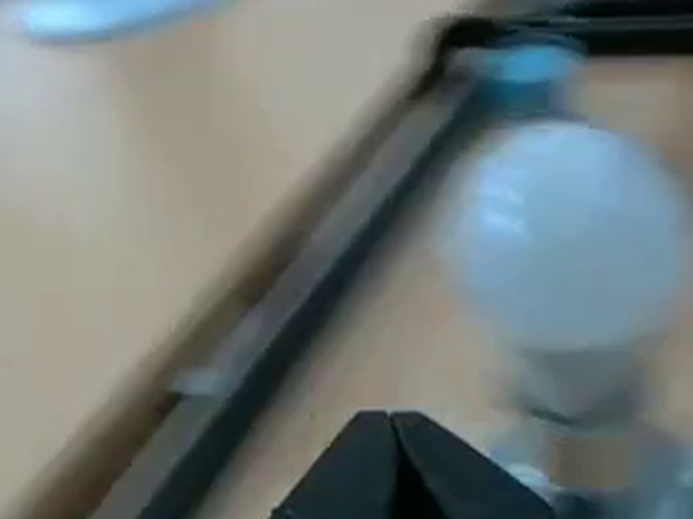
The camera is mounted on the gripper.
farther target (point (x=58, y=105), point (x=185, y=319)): Point (x=58, y=105)
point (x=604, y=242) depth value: 186 mm
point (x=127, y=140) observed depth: 640 mm
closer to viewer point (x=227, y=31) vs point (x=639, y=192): Point (x=639, y=192)
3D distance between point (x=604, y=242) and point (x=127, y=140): 518 mm
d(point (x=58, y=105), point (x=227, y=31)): 184 mm
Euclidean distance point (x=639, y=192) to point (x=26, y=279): 406 mm
